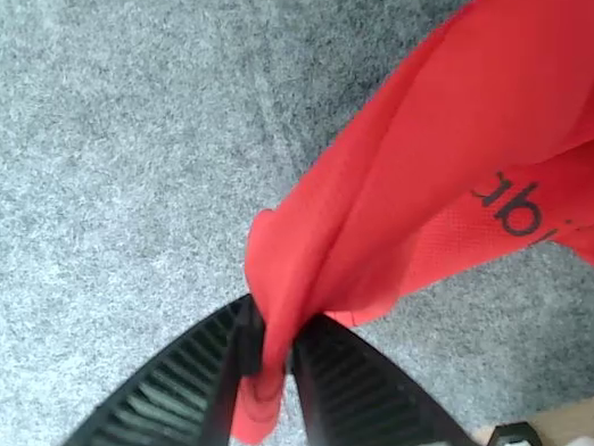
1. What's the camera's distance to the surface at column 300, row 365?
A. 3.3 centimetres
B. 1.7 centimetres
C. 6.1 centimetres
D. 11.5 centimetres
D
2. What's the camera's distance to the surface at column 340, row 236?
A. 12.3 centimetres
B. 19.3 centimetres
A
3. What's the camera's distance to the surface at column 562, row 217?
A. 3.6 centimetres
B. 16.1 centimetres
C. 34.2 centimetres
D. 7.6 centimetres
B
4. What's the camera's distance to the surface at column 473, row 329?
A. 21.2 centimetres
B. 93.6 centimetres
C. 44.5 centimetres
A
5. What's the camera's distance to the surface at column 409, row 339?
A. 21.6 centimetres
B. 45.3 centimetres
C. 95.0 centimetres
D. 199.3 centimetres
A
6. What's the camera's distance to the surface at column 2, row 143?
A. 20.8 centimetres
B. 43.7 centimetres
A
